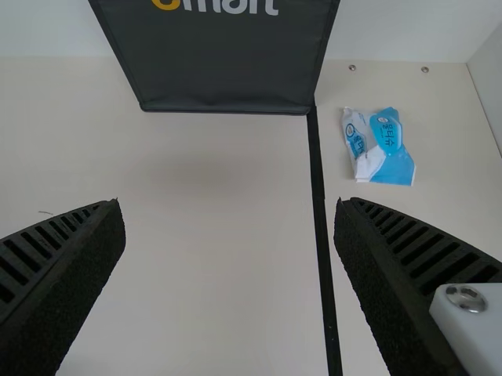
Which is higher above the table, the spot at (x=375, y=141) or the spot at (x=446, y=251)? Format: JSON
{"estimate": "spot at (x=446, y=251)"}
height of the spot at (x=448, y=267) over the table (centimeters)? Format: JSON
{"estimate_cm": 36.0}
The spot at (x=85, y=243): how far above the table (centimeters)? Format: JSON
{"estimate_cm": 34.9}
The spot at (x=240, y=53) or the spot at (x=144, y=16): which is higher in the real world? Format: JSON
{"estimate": "spot at (x=144, y=16)"}
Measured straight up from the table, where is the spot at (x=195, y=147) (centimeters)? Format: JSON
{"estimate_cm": 0.0}
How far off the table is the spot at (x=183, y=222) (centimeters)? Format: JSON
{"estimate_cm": 0.0}
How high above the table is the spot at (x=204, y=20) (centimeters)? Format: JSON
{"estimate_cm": 17.4}
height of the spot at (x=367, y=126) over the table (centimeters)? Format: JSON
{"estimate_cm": 5.5}
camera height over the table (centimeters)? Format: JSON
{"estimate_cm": 43.4}
